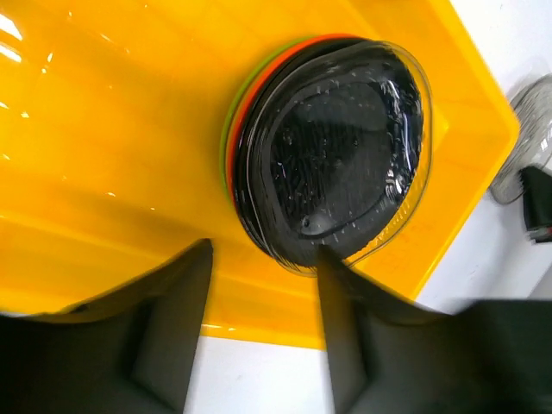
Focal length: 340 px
How far from point 228,88 is point 407,297? (in cm) Just the number.
24.1

Is it point 388,105 or point 407,297 that's closer to the camera?
point 388,105

Checking: how far is point 287,106 from my camera right now? (in cm) Just the number.
18.2

